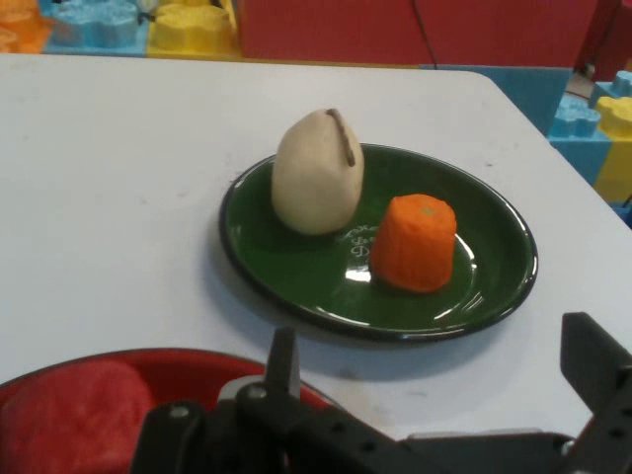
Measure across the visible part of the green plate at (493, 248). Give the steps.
Real size ≈ 21.4 cm
Edges: (220, 214), (536, 270)
Size in the image = √((536 − 220)² + (270 − 214)²) = 321 px
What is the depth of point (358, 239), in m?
0.46
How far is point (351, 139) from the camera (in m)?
0.42
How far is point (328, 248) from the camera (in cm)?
44.4
